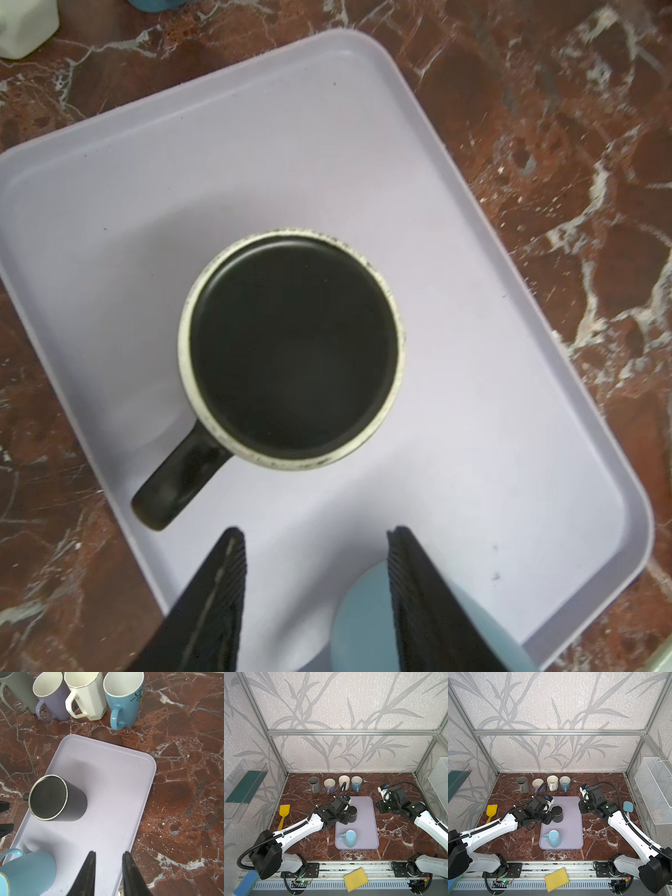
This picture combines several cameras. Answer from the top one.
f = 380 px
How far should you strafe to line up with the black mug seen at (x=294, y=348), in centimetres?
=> left: 0.7
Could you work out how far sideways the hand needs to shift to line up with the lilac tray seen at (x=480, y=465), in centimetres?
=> right: 10.4
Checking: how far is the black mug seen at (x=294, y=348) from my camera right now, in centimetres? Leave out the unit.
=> 13.3
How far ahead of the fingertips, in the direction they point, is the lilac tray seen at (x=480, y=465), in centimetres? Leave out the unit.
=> 11.5
